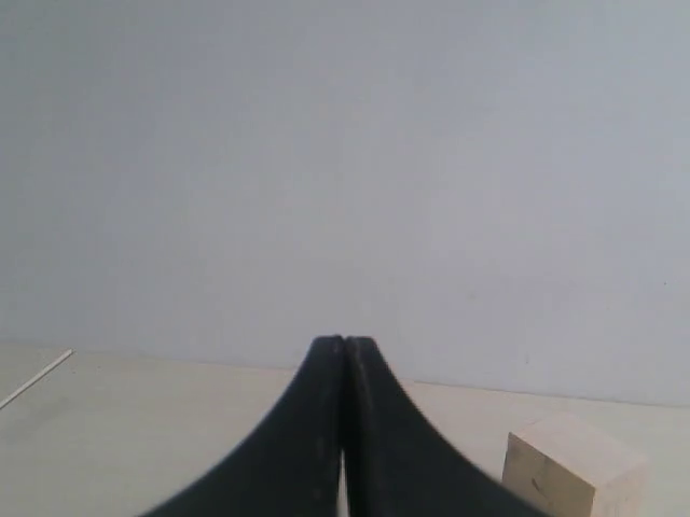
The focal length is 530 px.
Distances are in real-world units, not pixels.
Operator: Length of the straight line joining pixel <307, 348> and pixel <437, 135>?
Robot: I'd say 30.8 centimeters.
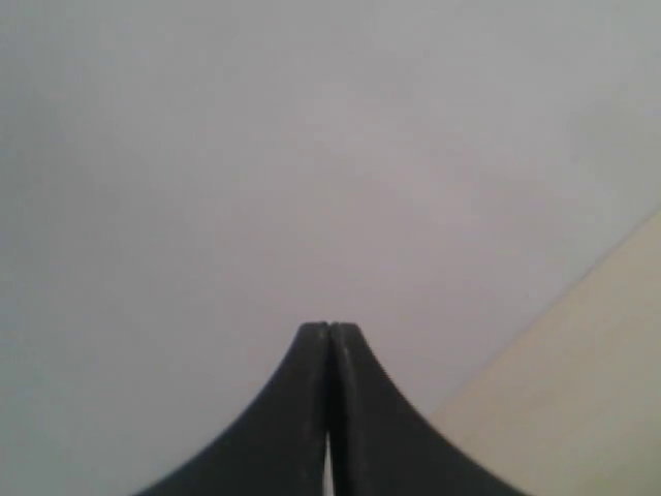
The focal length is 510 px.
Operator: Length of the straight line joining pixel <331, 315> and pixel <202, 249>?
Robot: I'd say 19.9 centimeters.
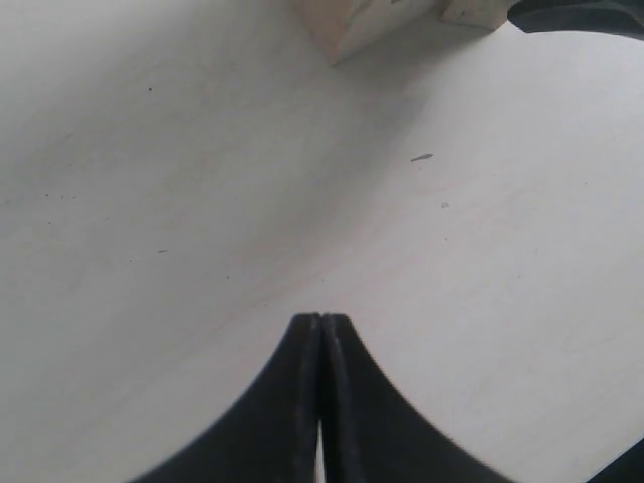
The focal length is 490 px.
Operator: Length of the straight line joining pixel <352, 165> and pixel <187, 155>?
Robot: I'd say 9.7 centimeters.
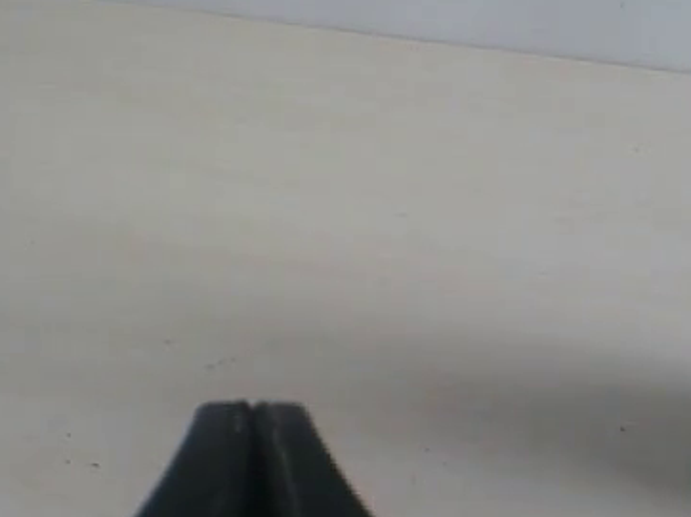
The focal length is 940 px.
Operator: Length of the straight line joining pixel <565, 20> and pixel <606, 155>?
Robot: I'd say 13.3 centimeters.
